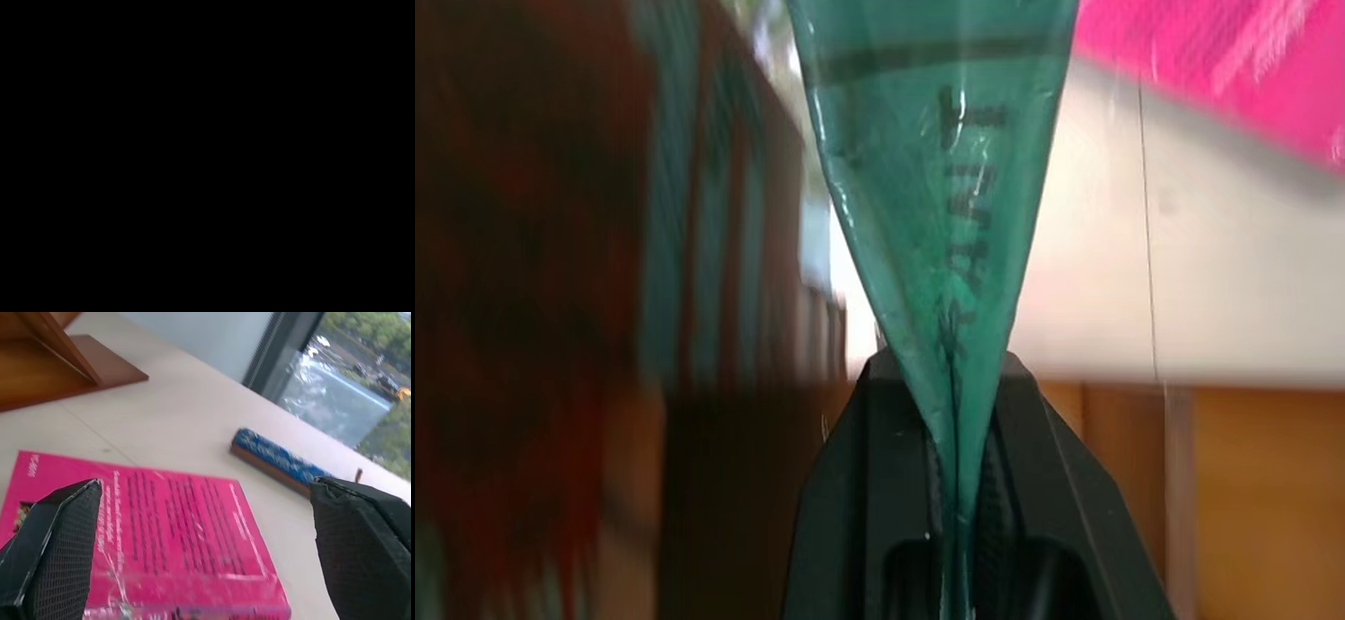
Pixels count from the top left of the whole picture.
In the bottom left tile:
From where the picture was taken, pixel (346,552) is about 8.2 centimeters away.
Between pixel (37,518) and pixel (255,619), the one more in the foreground is pixel (37,518).
The depth of pixel (157,619) is 23.2 centimeters.
The camera's distance to pixel (404,555) comes out to 6.7 centimeters.
